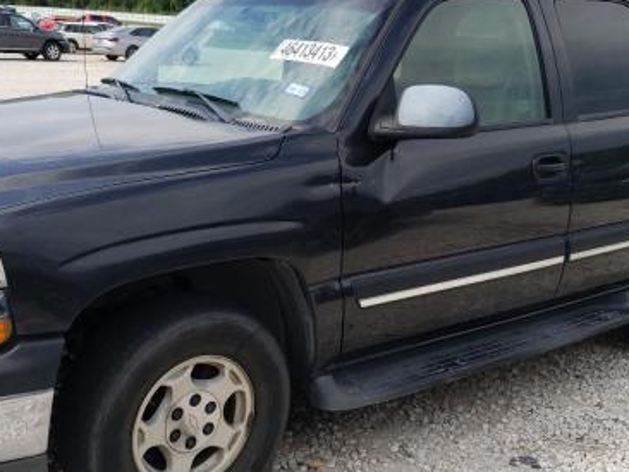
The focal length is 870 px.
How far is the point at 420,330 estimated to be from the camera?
354cm

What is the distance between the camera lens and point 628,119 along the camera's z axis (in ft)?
13.7

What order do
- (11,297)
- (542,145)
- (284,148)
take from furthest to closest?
(542,145) → (284,148) → (11,297)

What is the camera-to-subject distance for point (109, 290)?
2.59 metres

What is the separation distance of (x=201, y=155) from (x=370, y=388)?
112 centimetres

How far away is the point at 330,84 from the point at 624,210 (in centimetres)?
176

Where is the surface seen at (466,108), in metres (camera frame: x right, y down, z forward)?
(0.54, -0.46, 3.16)

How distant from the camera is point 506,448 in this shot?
3.73m

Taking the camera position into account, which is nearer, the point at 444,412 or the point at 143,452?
the point at 143,452

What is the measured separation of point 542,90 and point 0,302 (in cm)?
251

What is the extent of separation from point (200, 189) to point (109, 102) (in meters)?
1.15

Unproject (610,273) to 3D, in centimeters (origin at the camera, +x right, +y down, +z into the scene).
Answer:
(145, 19, 432)

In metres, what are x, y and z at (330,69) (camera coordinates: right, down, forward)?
(0.06, -0.63, 3.29)

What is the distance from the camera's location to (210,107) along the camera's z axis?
338 centimetres

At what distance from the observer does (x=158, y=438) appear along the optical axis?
2822 millimetres

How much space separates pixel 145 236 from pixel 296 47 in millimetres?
1228

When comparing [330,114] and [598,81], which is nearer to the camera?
[330,114]

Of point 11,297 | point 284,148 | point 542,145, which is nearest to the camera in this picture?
point 11,297

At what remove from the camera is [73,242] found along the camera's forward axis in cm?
248

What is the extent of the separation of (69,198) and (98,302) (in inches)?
14.7

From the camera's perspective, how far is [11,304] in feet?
7.91

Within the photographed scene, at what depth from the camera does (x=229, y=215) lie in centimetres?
279
